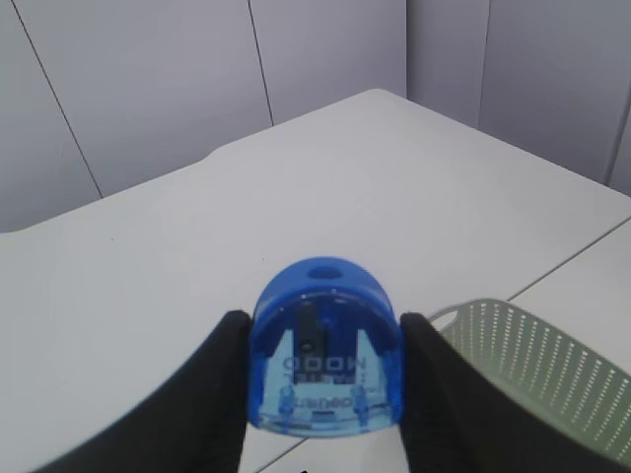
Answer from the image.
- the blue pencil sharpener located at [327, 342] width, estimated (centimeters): 3.4
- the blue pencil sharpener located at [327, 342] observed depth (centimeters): 10.6
